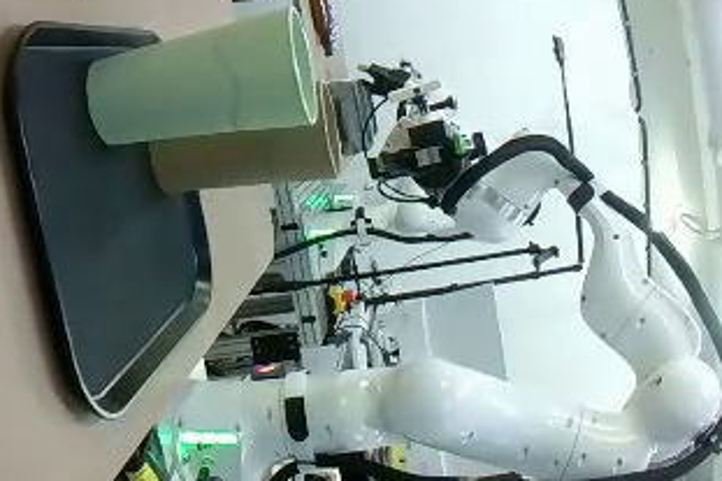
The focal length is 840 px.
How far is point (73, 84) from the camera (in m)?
0.59
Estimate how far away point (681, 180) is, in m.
4.09
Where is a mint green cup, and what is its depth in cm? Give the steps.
Location: (237, 77)
Edge pixels: (195, 35), (207, 134)
Size in pixels = sqrt((207 - 195)^2 + (134 - 35)^2) = 100 px
Actual size: about 7.0 cm
Depth = focal length * actual size / size in pixels = 840 * 7.0 / 100 = 58.8 cm
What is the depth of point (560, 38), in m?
3.46
